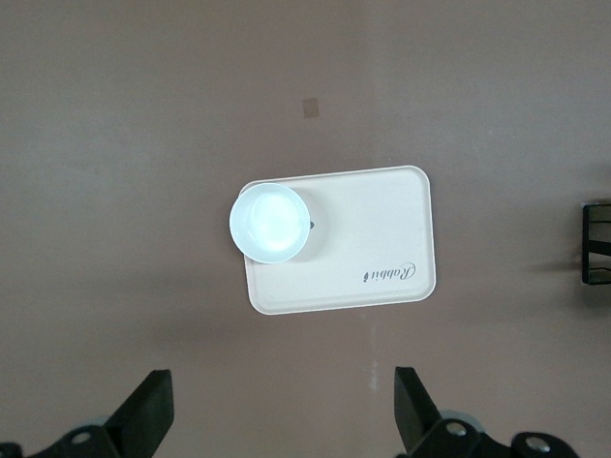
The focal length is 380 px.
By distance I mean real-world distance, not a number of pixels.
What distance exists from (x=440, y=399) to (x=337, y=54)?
0.59 metres

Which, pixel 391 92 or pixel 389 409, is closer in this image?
pixel 391 92

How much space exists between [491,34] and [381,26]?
16.9 centimetres

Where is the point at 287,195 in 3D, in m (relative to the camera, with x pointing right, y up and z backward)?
(-0.028, 0.051, -0.570)

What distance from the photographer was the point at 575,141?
0.59m

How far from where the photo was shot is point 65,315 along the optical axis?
62.9 cm

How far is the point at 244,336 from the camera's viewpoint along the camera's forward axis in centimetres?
62.6

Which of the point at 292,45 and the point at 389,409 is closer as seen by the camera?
the point at 292,45

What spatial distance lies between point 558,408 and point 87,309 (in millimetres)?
813

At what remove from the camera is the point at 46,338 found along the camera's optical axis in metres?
0.63

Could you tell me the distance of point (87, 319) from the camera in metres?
0.63

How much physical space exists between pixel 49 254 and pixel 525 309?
0.79 meters

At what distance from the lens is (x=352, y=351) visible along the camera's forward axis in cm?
62.4

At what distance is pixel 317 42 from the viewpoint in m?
0.58

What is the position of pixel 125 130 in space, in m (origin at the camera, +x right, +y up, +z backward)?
(-0.288, 0.158, -0.601)

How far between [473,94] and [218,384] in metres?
0.63

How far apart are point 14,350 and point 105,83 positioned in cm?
47.3

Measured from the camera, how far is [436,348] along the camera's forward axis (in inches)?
24.41

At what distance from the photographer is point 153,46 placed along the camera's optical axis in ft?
1.93

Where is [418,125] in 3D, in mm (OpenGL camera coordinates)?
(178, 163, -590)
